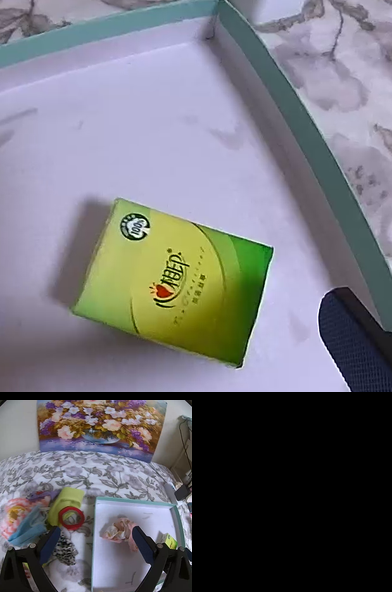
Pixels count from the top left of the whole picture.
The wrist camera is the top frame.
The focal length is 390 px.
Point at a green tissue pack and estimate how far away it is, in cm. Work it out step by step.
Position in the image: (176, 280)
Opposite edges: (93, 255), (258, 309)
Size in the image = sqrt((258 - 93)^2 + (309 - 255)^2) = 174 px
Actual size ≈ 6.3 cm
Distance = focal length * actual size / size in the image = 390 * 6.3 / 174 = 14.1 cm
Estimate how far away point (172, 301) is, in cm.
13.1
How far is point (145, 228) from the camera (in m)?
0.143
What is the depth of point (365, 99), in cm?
20.8
